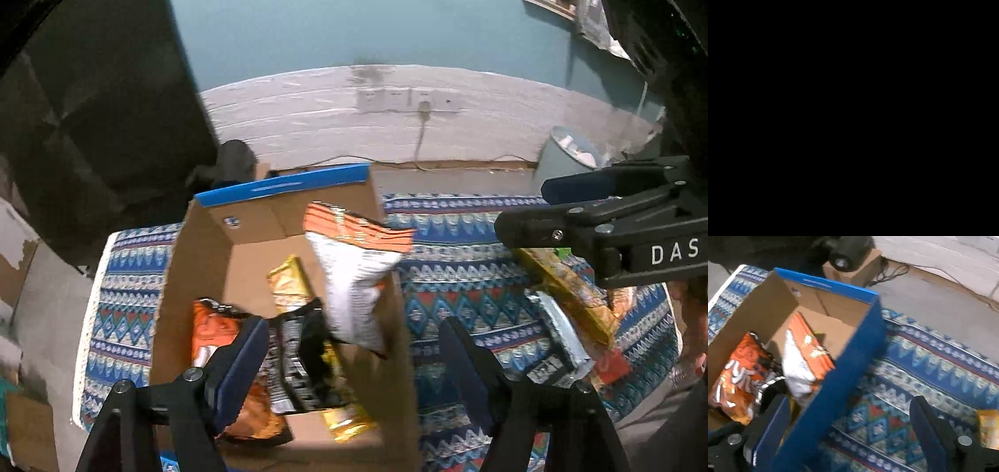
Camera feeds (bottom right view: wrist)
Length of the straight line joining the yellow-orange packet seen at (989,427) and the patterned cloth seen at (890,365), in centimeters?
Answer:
The distance from the yellow-orange packet seen at (989,427) to the patterned cloth seen at (890,365) is 18.6 cm.
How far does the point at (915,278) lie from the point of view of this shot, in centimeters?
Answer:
The point at (915,278) has a depth from the camera of 87.9 cm.
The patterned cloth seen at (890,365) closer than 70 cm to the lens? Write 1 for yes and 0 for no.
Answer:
1
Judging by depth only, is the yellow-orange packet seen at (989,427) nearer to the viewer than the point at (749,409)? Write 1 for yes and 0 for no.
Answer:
1
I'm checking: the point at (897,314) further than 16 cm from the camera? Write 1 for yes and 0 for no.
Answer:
1
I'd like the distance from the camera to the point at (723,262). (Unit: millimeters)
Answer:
The point at (723,262) sits 629 mm from the camera.
